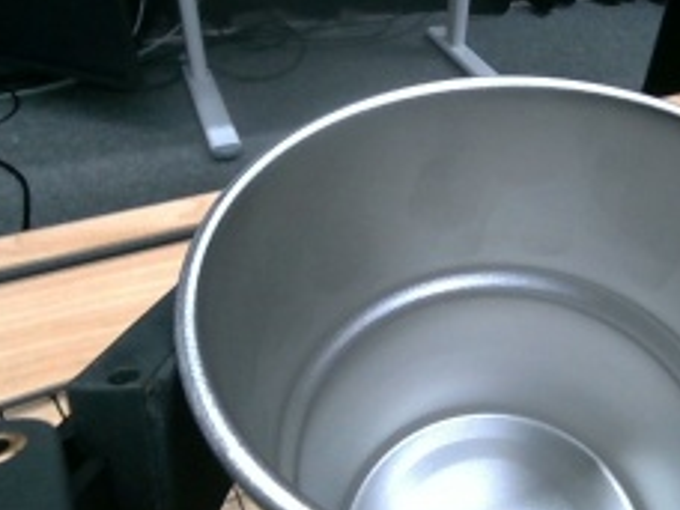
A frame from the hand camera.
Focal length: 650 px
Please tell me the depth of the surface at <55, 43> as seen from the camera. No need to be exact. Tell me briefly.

Close to 1.5 m.

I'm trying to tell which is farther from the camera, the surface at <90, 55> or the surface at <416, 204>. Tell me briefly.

That's the surface at <90, 55>.

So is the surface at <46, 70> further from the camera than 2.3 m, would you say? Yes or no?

no

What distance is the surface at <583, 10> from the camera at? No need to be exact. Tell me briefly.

Depth: 2.2 m.

